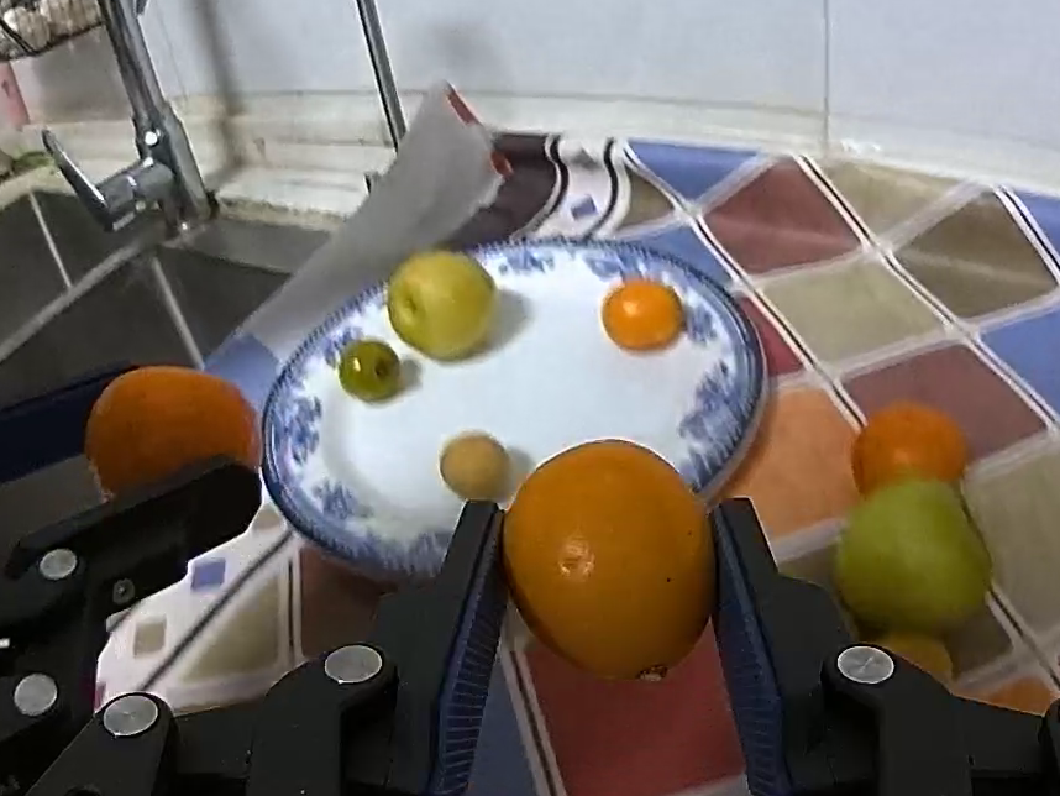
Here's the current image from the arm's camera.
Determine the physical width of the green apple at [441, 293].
0.048 m.
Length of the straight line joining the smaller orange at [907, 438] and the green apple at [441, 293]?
0.200 m.
